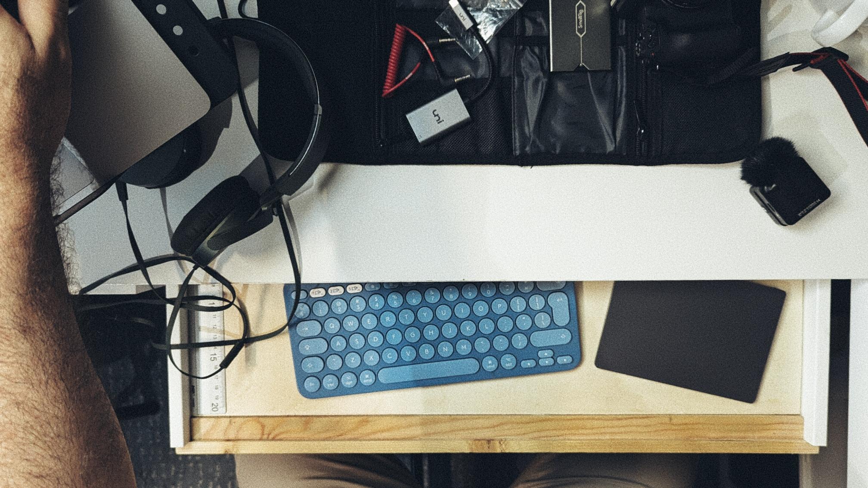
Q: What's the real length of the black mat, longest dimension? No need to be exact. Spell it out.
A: Seventeen centimetres
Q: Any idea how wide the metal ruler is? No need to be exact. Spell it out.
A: Three centimetres
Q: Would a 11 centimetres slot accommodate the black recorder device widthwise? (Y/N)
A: Y
